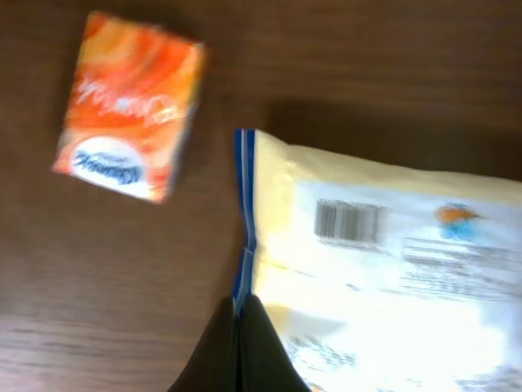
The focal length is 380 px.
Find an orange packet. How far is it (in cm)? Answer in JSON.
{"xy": [131, 108], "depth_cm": 16.3}
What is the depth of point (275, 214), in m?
0.180
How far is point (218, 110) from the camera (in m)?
0.190
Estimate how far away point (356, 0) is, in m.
0.177
